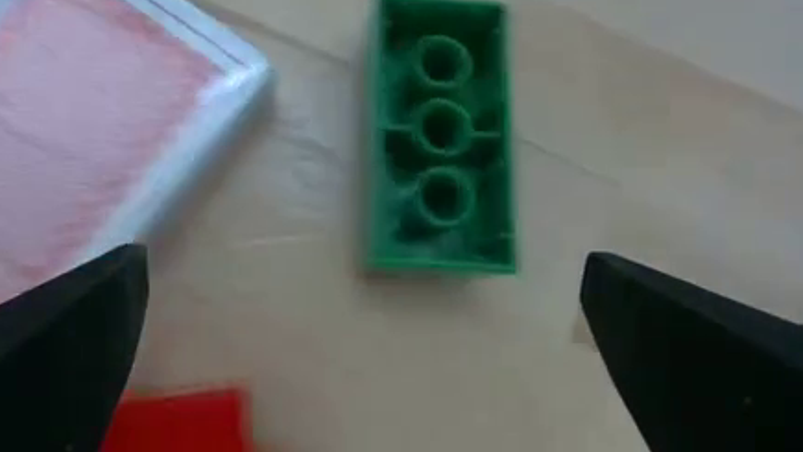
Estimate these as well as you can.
Question: How should I move, left or right, to get my gripper in line with the pink card pack seen at (15, 178)?
Answer: Left

